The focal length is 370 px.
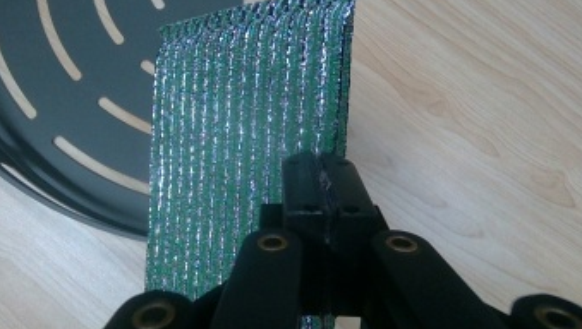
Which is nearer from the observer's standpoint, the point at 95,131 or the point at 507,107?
the point at 95,131

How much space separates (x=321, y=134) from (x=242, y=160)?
0.04m

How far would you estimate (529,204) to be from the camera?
28.2 cm

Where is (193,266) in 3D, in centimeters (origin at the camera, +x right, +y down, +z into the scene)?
(-4.4, 4.6, 16.4)

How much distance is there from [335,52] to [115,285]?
0.697 ft

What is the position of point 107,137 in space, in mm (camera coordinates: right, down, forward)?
(-128, -19, 256)

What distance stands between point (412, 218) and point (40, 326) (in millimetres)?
259

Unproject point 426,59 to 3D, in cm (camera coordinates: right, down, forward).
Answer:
(10.5, -8.2, 29.5)

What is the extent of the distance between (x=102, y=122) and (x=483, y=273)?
0.952 ft

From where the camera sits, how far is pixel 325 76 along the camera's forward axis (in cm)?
12.0

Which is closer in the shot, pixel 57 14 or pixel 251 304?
pixel 251 304

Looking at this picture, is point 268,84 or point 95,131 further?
point 95,131

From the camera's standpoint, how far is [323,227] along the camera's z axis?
0.264ft

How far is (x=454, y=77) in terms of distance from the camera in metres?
0.29

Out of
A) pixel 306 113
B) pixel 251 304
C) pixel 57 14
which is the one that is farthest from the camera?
pixel 57 14

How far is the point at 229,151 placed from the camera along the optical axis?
0.15 m

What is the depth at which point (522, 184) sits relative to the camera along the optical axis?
28.5 cm

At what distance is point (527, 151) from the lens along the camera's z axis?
29.0cm

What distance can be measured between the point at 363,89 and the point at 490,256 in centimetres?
15.2

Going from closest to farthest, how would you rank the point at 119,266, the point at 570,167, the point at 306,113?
the point at 306,113 → the point at 119,266 → the point at 570,167

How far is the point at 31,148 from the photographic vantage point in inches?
9.75

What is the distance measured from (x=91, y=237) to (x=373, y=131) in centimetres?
21.1

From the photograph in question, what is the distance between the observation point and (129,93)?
10.36 inches
